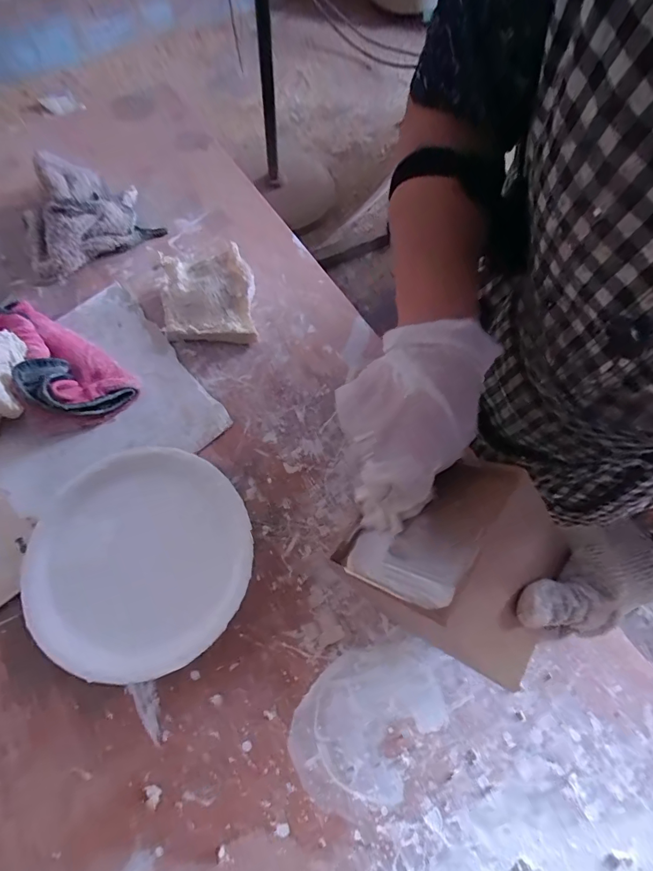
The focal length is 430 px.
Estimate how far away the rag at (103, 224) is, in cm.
51.3
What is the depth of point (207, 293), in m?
0.453
